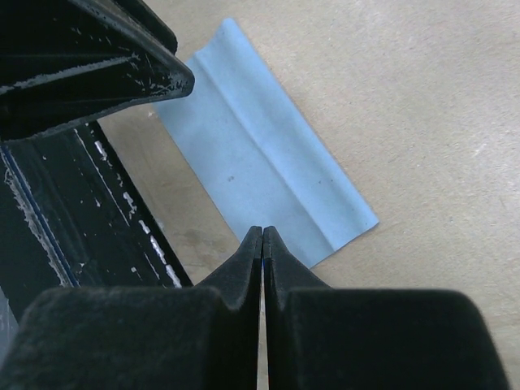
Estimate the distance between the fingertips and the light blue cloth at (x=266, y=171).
The gap from the gripper tips to the light blue cloth at (x=266, y=171) is around 4 cm.
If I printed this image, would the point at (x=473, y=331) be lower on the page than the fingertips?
Yes.
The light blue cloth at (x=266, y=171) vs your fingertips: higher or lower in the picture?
In the picture, the light blue cloth at (x=266, y=171) appears higher than the fingertips.
